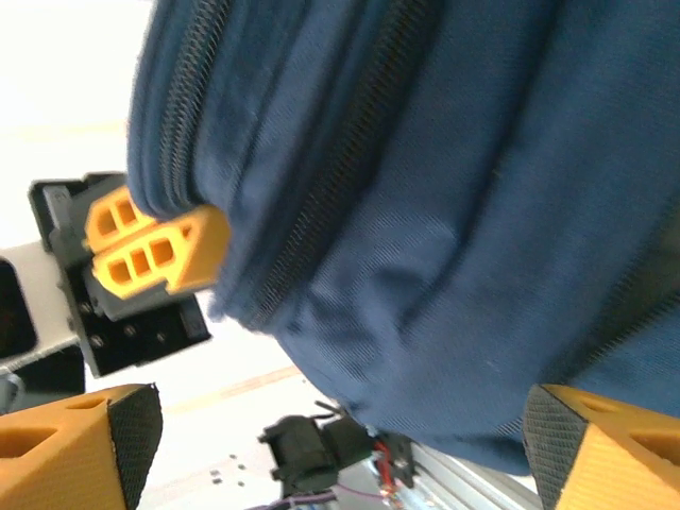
Pick the farther one: pixel (258, 142) or pixel (113, 68).
A) pixel (113, 68) B) pixel (258, 142)
A)

Which of pixel (344, 426) and pixel (333, 343) is at the greater distance from the camera?
A) pixel (333, 343) B) pixel (344, 426)
B)

What's the z-distance of pixel (168, 118) from the camera?
A) 0.031 metres B) 0.107 metres C) 0.071 metres D) 0.047 metres
B)

What's the range from the camera to pixel (427, 215)?
A) 0.044 metres B) 0.068 metres C) 0.104 metres
C)

